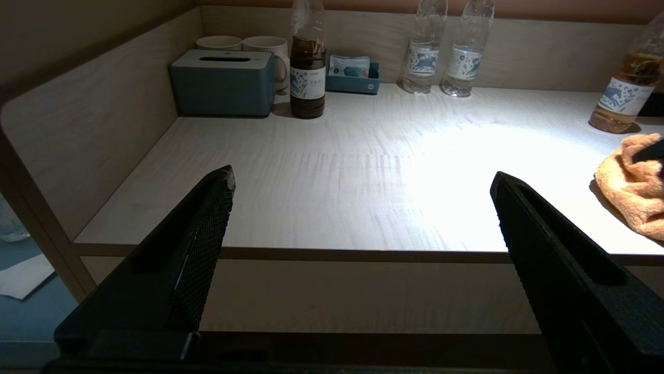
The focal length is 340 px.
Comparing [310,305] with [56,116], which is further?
[310,305]

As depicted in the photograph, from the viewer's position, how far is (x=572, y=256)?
0.290 ft

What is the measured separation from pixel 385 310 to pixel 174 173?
349 mm

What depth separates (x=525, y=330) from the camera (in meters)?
0.474

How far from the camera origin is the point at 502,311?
0.446 meters

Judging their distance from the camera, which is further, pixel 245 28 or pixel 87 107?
pixel 245 28

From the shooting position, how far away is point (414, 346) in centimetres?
48.3

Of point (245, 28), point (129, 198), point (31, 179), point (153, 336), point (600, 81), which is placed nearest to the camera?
point (153, 336)

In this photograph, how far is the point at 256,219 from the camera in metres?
0.409

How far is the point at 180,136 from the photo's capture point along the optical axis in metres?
0.561

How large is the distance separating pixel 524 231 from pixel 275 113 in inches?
23.28

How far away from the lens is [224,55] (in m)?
0.620

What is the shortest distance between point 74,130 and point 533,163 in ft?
2.056

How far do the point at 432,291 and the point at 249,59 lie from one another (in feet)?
1.645

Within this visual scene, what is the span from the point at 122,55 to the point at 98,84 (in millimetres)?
70

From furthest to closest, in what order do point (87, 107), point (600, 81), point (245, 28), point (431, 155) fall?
1. point (600, 81)
2. point (245, 28)
3. point (431, 155)
4. point (87, 107)

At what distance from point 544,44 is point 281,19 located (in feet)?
1.931

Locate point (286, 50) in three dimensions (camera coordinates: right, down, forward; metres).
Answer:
(-0.095, -0.297, 0.707)

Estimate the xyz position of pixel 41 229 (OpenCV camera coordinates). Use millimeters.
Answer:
(-302, 40, 347)

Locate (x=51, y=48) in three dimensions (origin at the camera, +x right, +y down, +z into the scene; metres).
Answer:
(-0.293, -0.149, 0.350)

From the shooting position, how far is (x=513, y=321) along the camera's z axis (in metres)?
0.462

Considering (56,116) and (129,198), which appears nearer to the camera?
(56,116)

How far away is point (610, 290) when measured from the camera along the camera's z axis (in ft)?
0.242
